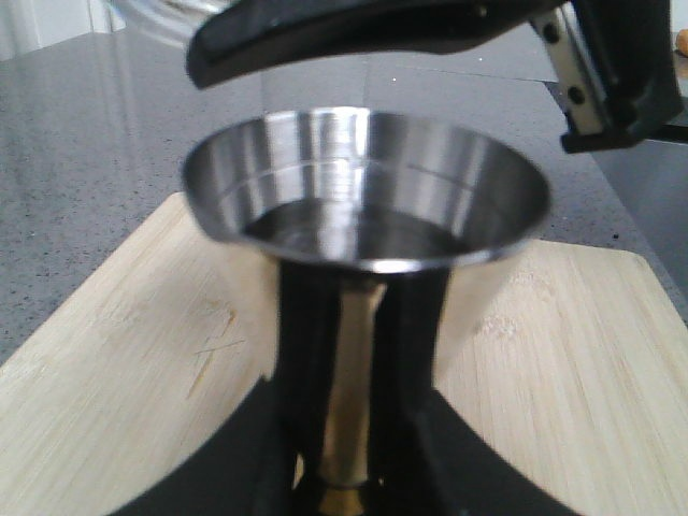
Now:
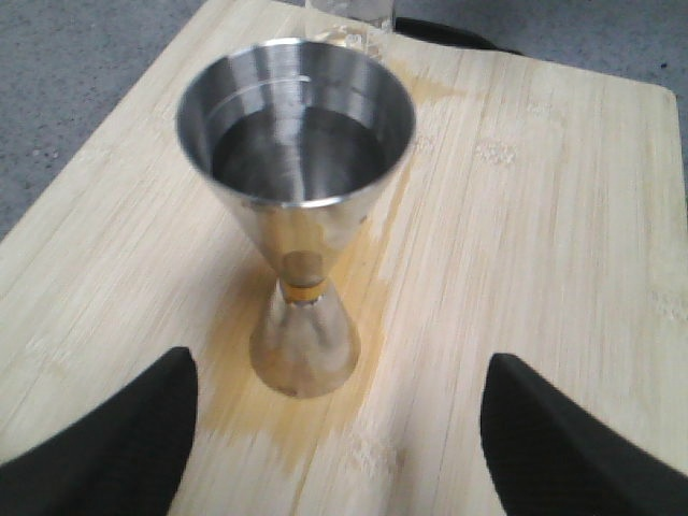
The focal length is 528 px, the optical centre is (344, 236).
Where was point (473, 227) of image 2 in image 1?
[498, 412]
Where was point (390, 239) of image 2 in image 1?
hidden
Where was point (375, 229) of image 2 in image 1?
hidden
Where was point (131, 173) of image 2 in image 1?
[68, 388]
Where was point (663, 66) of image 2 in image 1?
[615, 237]
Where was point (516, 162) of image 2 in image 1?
[519, 334]
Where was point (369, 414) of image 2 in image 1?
out of view
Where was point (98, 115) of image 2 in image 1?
[29, 326]
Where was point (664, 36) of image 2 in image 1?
[605, 212]
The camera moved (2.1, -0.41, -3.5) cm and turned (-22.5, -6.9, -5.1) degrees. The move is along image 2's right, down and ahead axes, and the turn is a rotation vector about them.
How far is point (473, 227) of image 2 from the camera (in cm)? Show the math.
Match in image 1: (498, 412)
Lens distortion: small
With the camera's turn undone = (498, 412) rotated by (22.5, 6.9, 5.1) degrees = (553, 217)
Disparity in x = 553 - 473 = 80 px
Pixels from centre = 553 - 344 = 209 px
Depth = (focal length * move right - pixels from centre * move ahead) / disparity = (528 * 2.1 - 209 * (-3.5)) / 80 = (1108.8 - (-731.5)) / 80 = 1840.3 / 80 = 23.0 cm
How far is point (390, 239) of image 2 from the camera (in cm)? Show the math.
Match in image 1: hidden, so can't triangulate
Depth by eye ~ 22.8 cm
